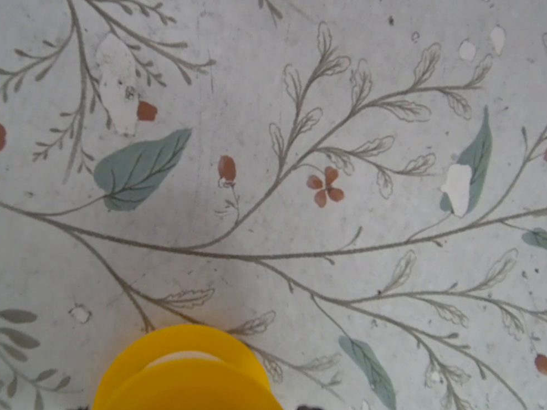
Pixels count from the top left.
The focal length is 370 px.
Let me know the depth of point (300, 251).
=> 121 mm
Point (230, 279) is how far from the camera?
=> 115 mm
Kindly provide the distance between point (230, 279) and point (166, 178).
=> 35 mm
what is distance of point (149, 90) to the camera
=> 107 mm
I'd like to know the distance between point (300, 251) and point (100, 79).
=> 78 mm
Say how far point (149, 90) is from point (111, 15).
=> 22 mm
